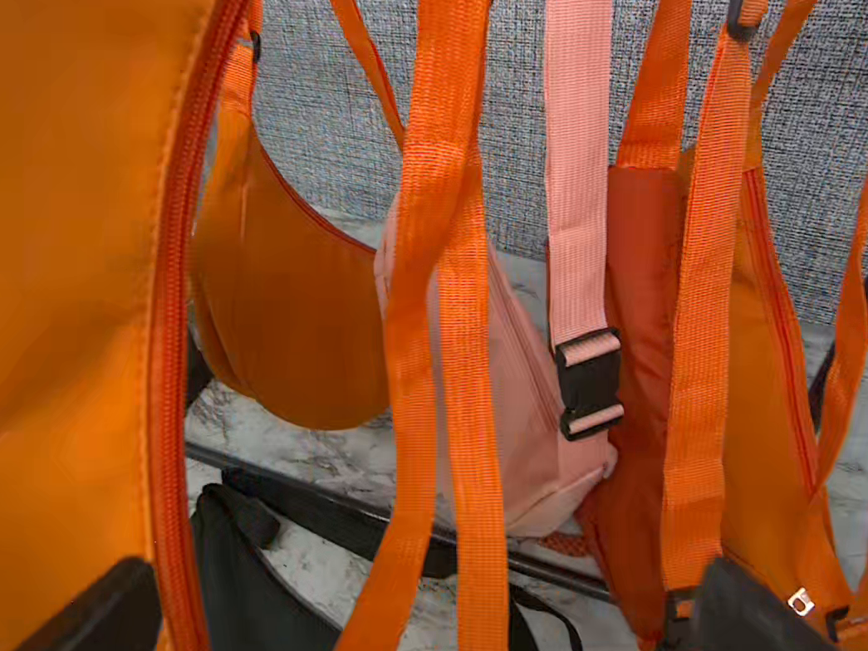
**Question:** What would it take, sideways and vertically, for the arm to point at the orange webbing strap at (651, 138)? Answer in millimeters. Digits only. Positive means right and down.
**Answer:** (129, -10)

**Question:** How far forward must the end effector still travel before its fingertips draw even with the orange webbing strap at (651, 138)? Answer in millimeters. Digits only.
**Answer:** 269

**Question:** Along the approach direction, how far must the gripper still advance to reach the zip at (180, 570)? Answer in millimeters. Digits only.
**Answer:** 25

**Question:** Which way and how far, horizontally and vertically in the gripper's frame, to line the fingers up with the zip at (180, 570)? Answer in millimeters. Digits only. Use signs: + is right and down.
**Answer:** (-59, 27)

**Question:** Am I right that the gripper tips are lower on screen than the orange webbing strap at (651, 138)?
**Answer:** yes

